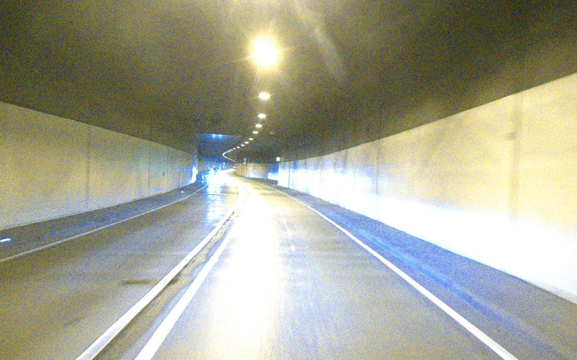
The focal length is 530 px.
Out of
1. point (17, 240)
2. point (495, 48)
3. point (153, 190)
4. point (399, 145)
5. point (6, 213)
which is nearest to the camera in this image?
point (495, 48)

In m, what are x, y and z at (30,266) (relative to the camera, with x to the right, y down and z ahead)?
(-4.43, 1.42, 9.29)

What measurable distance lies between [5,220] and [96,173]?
642 cm

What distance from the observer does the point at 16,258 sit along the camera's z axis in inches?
398

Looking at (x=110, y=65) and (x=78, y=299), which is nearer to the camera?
(x=78, y=299)

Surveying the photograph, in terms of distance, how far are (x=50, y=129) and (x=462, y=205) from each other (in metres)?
10.7

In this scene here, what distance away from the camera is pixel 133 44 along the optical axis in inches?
581

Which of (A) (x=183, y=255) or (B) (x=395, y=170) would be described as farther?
(B) (x=395, y=170)

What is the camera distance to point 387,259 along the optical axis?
9.75 meters

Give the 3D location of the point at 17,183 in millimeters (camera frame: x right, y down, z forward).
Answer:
(-6307, 77, 12530)

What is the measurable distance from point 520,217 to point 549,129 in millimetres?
1413

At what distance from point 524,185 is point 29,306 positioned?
6834 millimetres

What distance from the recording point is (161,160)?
30516 millimetres

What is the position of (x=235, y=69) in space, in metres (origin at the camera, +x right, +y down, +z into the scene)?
(-1.81, -3.56, 18.06)

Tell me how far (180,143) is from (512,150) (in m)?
33.7

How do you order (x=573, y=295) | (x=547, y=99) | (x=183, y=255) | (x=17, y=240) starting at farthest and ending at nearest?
(x=17, y=240), (x=183, y=255), (x=547, y=99), (x=573, y=295)

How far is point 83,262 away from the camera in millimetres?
9525

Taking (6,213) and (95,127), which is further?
(95,127)

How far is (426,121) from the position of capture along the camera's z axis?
12.7m

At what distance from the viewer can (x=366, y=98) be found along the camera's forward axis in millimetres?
20598

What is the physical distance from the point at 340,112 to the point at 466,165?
56.5ft

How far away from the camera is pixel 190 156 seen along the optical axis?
48.6 meters

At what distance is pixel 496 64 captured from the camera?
8786 mm
